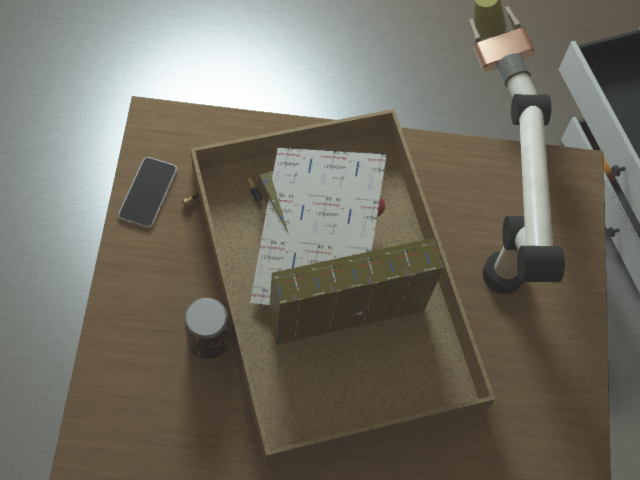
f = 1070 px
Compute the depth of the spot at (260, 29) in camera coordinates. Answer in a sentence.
That's 3.14 metres.

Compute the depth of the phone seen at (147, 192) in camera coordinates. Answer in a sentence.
That's 2.03 metres.

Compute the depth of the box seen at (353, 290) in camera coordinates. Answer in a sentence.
That's 1.76 metres.

